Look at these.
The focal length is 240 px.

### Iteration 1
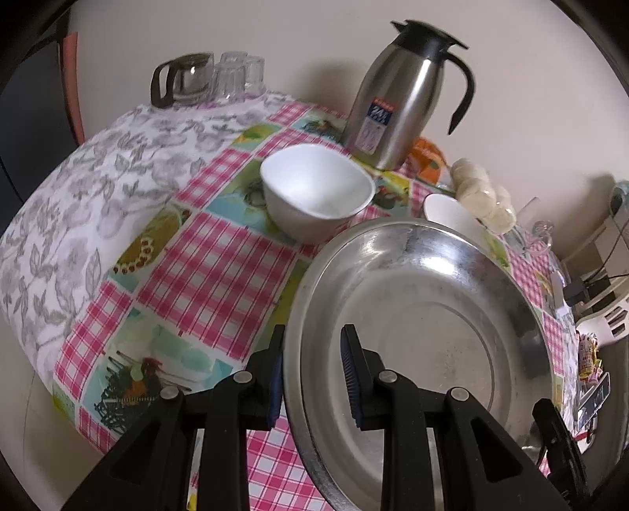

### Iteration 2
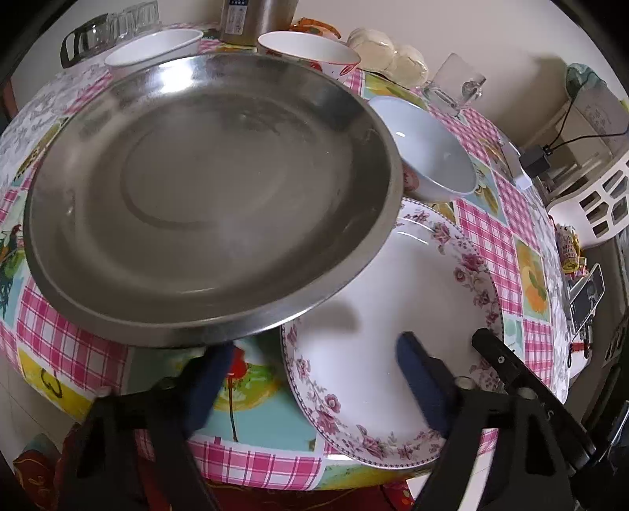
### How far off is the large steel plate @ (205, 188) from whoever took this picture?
By my estimate, the large steel plate @ (205, 188) is 4.8 inches from the camera.

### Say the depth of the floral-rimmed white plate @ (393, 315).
The camera sees the floral-rimmed white plate @ (393, 315) at a depth of 6.1 inches.

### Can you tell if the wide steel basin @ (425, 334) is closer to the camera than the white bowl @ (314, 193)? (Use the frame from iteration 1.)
Yes.

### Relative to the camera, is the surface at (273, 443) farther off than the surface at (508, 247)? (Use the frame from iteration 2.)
No.

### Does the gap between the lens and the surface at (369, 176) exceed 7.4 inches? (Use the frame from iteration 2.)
No.

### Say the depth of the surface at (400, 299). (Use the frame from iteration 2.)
The camera sees the surface at (400, 299) at a depth of 6.2 inches.

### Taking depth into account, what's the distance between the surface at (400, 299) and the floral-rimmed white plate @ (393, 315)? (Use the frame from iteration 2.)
Measured point to point, the surface at (400, 299) and the floral-rimmed white plate @ (393, 315) are 0.5 inches apart.

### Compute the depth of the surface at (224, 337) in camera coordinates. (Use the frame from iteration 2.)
Along the camera's viewing axis, the surface at (224, 337) is 2.8 inches out.

